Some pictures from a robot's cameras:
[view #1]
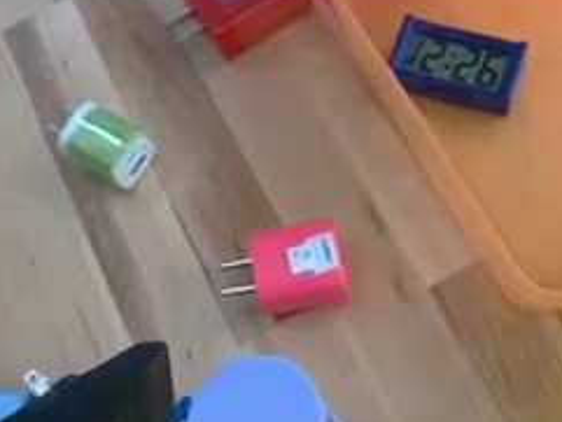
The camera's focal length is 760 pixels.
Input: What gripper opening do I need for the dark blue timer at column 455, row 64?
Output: Approx. 1.5 in
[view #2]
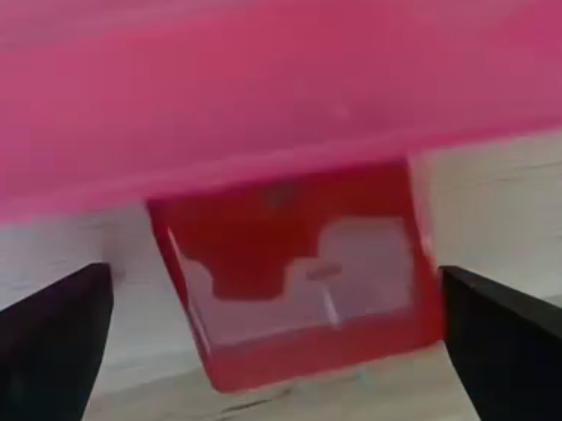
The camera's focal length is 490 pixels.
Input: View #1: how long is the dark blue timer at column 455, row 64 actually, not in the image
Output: Approx. 2.5 in
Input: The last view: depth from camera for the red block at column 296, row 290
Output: Approx. 3.4 in
